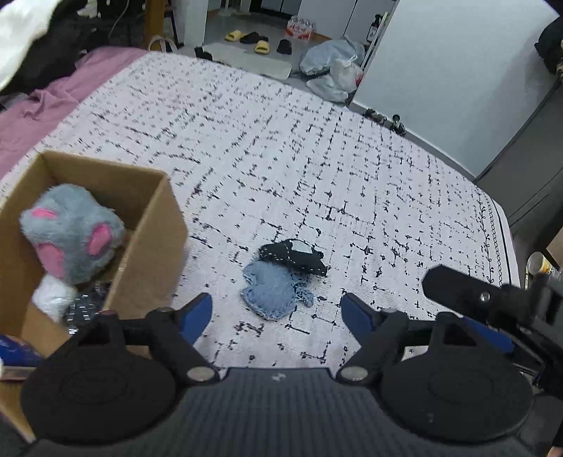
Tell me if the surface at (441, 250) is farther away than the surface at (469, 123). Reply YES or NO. NO
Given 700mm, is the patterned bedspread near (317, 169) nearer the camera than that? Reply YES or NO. YES
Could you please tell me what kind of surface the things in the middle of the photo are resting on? White fabric with small dark prints
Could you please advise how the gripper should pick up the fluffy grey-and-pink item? Squeeze its soft body gently and lift straight up
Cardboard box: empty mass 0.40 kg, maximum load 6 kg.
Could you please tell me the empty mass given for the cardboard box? 0.40 kg
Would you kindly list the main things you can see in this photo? Cardboard box, grey-and-pink plush, crumpled blue item, black item, slippers, plastic bag, black gripper
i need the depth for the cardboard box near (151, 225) 153mm
